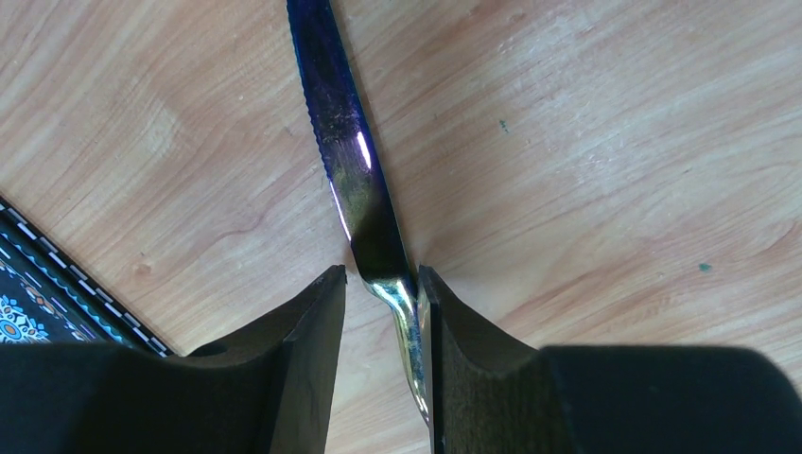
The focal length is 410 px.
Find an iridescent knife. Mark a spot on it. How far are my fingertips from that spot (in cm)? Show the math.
Where the fingertips would meet: pixel (381, 278), depth ≈ 14.9 cm
Iridescent knife: pixel (346, 146), depth ≈ 13.2 cm
Ahead = object depth − fingertip depth = 13.2 − 14.9 = -1.7 cm
Right of the fingertips ≈ -1.0 cm
Down from the fingertips ≈ -4.5 cm
Distance = √(ahead² + right² + down²) = √((-1.7)² + (-1.0)² + (-4.5)²) = 4.9 cm
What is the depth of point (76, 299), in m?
0.175
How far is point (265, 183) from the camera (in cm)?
14.5
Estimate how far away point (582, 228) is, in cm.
13.3
